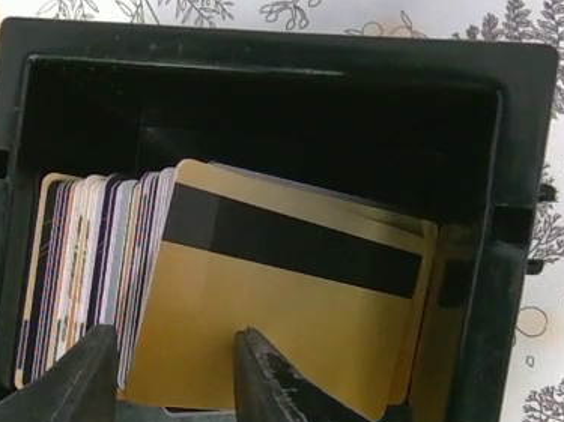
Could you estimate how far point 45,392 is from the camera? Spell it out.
four inches
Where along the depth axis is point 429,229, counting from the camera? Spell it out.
seven inches
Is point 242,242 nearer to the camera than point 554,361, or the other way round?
point 242,242
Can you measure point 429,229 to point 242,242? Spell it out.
two inches
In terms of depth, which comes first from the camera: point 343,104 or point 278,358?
point 278,358
